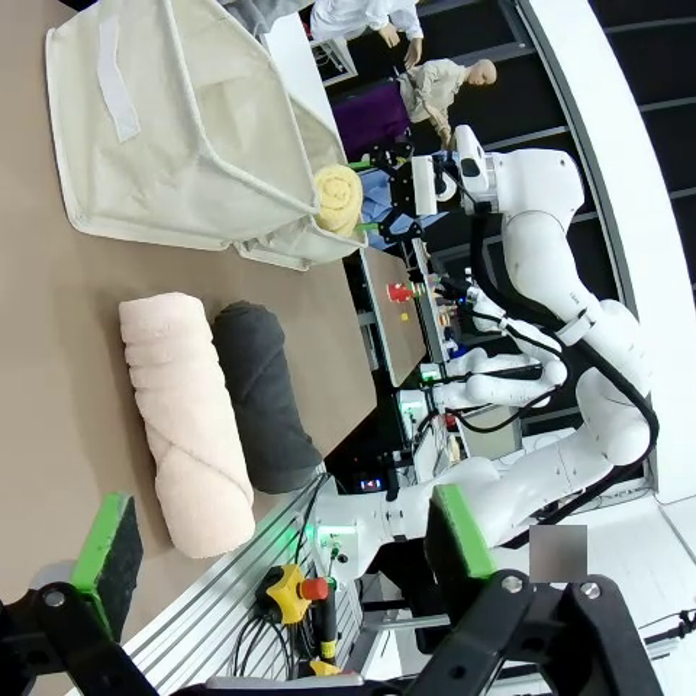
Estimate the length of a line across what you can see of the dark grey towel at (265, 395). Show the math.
Physical size ~ 20.5 cm
Endpoints: (241, 302), (291, 489)
Apparent size = sqrt((291 - 241)**2 + (489 - 302)**2) = 194 px
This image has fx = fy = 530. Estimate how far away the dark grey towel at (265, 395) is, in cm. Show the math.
Distance from the camera = focal length * physical size / apparent size = 530 * 20.5 / 194 = 56.0 cm
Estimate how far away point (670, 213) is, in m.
3.19
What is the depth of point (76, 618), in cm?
9.8
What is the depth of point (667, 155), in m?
3.10
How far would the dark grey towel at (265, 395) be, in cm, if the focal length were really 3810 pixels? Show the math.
Distance from the camera = focal length * physical size / apparent size = 3810 * 20.5 / 194 = 402.6 cm
